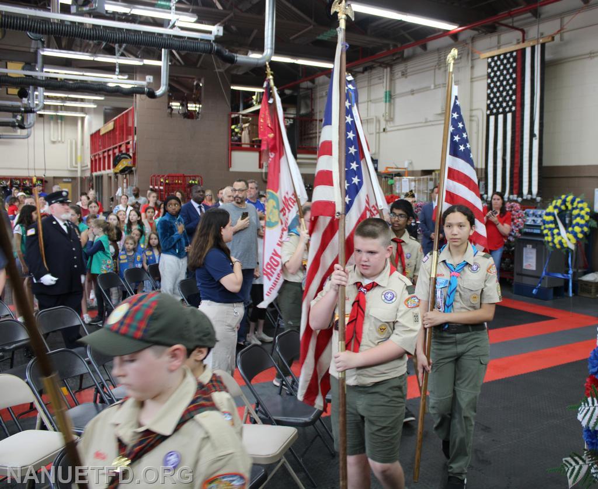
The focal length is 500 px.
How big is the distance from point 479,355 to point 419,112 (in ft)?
38.9

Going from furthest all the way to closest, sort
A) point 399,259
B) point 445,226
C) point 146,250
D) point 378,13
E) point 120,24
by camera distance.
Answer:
point 378,13 > point 146,250 > point 120,24 > point 399,259 > point 445,226

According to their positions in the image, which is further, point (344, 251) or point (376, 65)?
point (376, 65)

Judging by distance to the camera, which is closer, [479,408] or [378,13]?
[479,408]

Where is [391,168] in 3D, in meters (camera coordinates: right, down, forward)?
(2.59, -2.13, 14.02)

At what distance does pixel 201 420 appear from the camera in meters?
1.27

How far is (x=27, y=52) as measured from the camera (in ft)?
32.3

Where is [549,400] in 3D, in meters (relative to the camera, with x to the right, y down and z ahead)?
(2.26, 1.41, 4.53)

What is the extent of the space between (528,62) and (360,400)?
9.94 m

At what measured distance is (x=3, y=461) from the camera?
2.57 metres

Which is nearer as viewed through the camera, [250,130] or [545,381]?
[545,381]

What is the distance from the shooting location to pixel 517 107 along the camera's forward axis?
10.5 m

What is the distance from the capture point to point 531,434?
386 cm

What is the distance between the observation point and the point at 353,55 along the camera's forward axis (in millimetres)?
15664

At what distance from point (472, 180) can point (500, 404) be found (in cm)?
210

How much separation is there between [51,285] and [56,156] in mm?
22159

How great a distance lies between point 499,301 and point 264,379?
274cm

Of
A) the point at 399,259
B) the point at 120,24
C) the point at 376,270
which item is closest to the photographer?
the point at 376,270

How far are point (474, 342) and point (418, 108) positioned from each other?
11880mm

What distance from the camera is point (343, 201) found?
2.58 meters

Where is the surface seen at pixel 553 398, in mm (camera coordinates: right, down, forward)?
(2318, 1408, 4570)

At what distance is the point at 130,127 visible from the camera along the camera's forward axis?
52.3 ft

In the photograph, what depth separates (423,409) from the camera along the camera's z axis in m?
3.07
